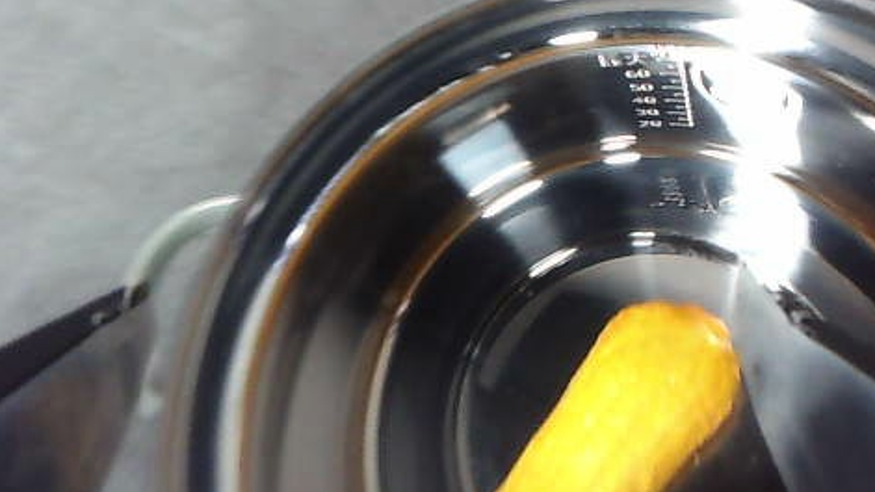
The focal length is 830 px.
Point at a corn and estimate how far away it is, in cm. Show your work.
Position in the image: (630, 435)
Edge pixels: (560, 398), (668, 486)
Span in the image = √((668 - 560)² + (486 - 398)²) = 139 px
Real span ≈ 3.8 cm
Distance = focal length · real span / span in the image = 830 · 3.8 / 139 = 22.7 cm
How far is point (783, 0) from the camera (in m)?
0.220
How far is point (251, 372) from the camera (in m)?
0.243
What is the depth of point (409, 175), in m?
0.267
